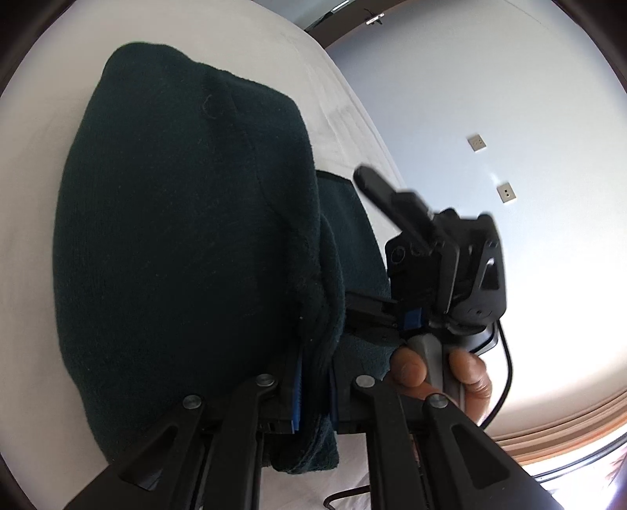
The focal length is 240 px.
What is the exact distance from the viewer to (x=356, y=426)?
66mm

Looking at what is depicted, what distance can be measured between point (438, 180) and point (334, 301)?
1.383m

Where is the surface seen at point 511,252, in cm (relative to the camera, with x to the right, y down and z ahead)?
(105.0, -9.2, 94.4)

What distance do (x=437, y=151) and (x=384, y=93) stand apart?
599 mm

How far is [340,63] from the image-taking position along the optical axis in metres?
1.449

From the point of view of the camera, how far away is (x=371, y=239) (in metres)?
0.291

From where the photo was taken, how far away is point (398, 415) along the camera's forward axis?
0.061 metres

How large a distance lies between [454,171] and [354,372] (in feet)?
4.627

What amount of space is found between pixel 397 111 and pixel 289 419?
5.624ft

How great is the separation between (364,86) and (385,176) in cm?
146.5

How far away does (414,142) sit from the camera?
1.228 meters

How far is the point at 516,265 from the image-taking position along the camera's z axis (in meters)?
0.928

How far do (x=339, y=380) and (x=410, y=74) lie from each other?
186.5cm

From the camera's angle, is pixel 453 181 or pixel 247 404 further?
pixel 453 181

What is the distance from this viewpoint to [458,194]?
110.5cm

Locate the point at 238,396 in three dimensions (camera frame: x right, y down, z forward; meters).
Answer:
(-0.025, 0.042, 0.070)

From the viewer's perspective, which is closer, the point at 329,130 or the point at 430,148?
the point at 329,130

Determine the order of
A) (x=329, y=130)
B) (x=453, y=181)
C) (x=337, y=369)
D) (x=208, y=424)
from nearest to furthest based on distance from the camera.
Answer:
1. (x=208, y=424)
2. (x=337, y=369)
3. (x=329, y=130)
4. (x=453, y=181)

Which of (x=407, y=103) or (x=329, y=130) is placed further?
(x=407, y=103)

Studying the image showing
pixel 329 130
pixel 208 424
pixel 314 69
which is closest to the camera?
pixel 208 424

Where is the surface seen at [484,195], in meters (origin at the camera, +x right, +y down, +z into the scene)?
(0.933, -0.402, 1.006)

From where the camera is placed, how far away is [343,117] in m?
0.473

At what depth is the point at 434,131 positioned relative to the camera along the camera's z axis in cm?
113.1
